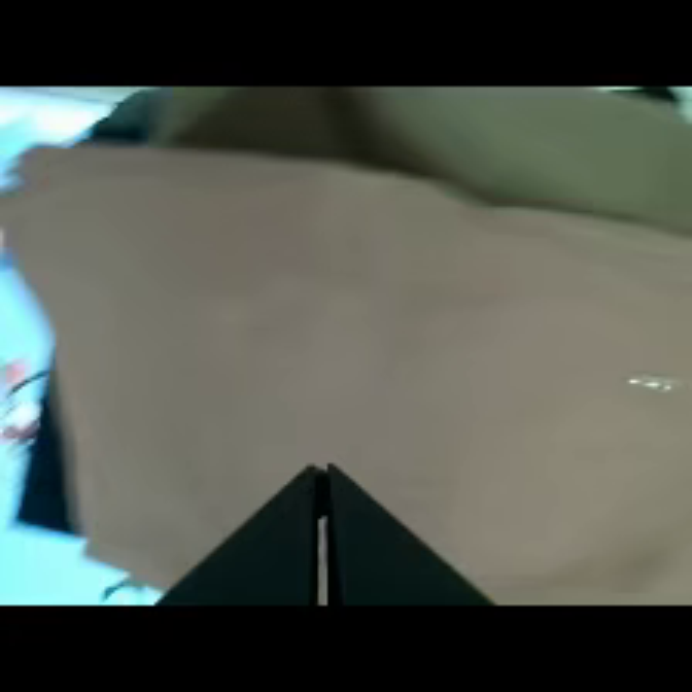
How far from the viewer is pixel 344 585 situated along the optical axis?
0.12 metres

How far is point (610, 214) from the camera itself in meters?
0.37

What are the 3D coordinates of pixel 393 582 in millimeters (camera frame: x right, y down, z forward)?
(14, 30, 108)

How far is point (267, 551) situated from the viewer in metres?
0.12

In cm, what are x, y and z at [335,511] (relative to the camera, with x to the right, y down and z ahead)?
(0.7, 2.5, 13.8)

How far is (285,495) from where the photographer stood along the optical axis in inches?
5.65

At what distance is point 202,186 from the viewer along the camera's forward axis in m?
0.36

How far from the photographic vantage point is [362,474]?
15.63 inches

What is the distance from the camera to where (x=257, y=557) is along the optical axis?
4.56 inches

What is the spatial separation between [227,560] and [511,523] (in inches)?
12.65

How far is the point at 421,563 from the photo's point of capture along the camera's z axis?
4.54 inches

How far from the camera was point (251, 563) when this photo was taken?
11.3 cm

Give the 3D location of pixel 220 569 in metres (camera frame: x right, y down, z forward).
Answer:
(-0.013, 0.029, 0.111)
